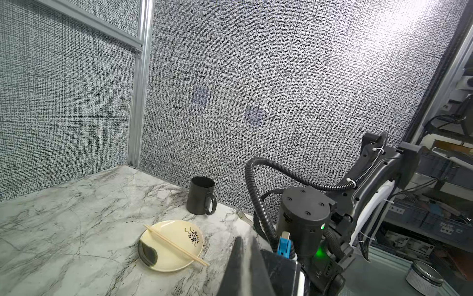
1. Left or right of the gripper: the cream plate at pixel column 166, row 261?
left
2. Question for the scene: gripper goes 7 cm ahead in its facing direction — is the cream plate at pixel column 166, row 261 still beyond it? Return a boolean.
True
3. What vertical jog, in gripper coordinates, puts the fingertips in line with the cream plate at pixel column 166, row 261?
Down 28.2 cm
